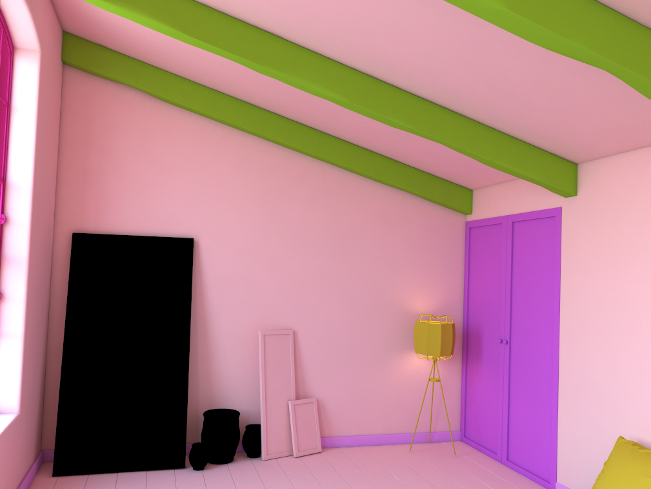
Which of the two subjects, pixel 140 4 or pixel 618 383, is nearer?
pixel 140 4

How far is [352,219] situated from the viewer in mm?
6421

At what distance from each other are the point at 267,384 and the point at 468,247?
9.24 feet

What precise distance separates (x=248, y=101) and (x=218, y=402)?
3.14m

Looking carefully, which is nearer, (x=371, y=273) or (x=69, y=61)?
(x=69, y=61)

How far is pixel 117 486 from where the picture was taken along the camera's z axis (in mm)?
4869

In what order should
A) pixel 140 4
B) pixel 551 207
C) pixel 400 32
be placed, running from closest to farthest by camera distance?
pixel 400 32 < pixel 140 4 < pixel 551 207

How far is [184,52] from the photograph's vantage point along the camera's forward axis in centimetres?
518

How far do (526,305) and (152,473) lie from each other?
3.91 metres

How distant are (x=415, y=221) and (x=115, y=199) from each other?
3.29 metres

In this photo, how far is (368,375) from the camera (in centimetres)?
640

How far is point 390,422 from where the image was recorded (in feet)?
21.2

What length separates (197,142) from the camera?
19.6ft

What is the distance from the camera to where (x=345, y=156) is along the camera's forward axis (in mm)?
6285

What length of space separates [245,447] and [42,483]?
1.84 m

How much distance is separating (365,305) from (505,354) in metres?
1.57

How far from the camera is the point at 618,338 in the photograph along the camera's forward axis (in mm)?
4511

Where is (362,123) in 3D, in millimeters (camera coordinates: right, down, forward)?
(359, -1186, 5611)

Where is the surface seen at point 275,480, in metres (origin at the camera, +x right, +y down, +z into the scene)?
(-0.46, 2.14, 5.17)

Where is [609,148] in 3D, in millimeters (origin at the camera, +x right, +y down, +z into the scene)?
(2255, -763, 4561)

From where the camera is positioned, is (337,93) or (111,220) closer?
(337,93)

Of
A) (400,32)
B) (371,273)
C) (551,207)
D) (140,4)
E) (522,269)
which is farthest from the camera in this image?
(371,273)

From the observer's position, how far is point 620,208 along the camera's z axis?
4.57 m
